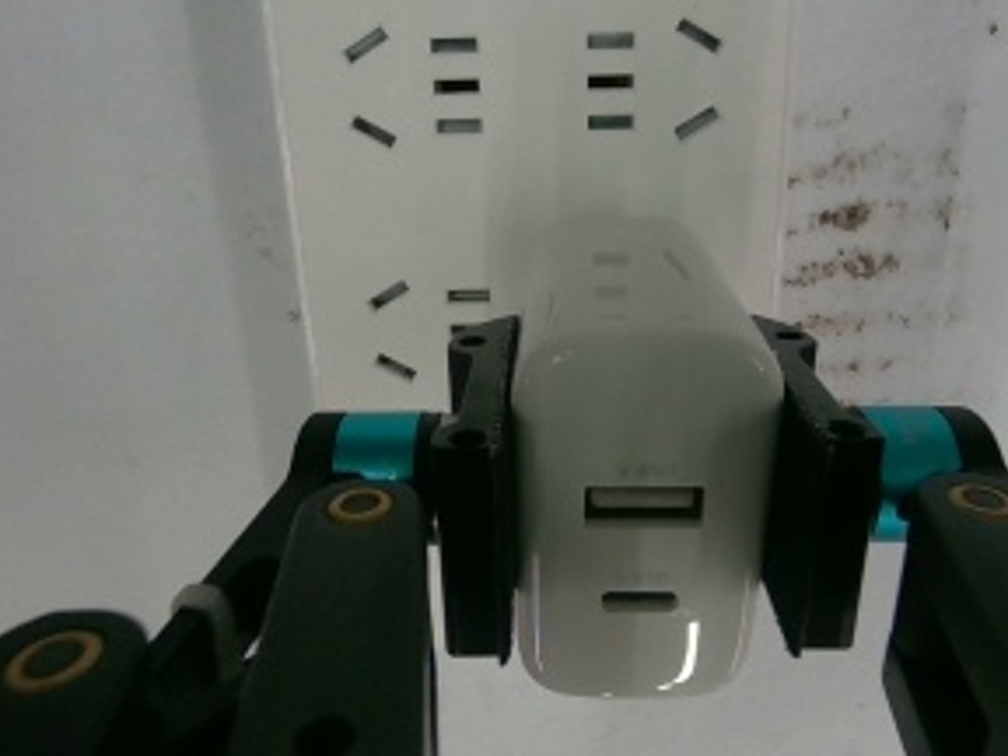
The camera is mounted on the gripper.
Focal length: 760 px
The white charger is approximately one inch in width.
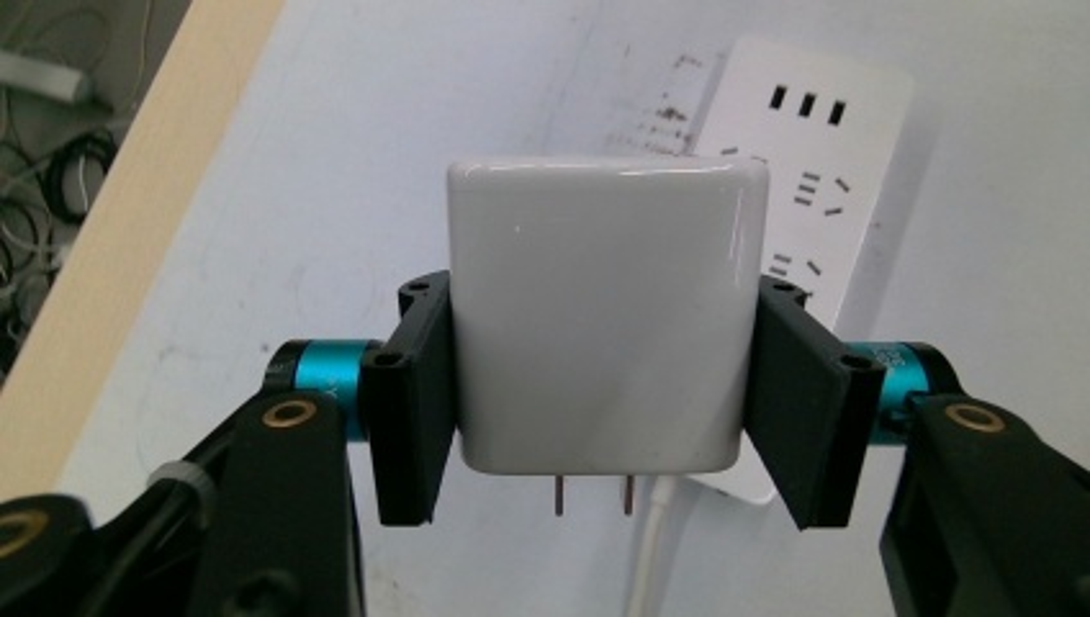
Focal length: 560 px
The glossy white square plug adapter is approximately two inches in width.
